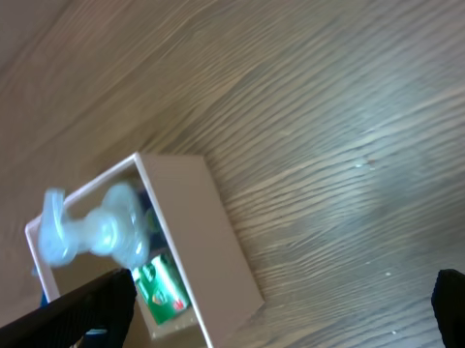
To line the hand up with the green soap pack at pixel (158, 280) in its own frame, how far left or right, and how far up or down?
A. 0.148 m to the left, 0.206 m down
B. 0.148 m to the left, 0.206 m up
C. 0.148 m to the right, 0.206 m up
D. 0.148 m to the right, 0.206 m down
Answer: A.
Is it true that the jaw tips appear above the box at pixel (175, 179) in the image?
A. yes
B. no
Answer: B.
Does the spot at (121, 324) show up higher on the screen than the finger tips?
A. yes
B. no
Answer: B.
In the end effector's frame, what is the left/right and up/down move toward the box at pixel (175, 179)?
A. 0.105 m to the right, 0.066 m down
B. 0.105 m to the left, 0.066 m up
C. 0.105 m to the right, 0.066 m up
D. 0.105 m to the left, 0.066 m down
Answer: D.
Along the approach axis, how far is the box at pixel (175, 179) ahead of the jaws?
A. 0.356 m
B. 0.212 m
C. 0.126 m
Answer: B.
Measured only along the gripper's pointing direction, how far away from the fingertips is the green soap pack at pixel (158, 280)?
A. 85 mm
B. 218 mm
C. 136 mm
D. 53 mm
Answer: B.
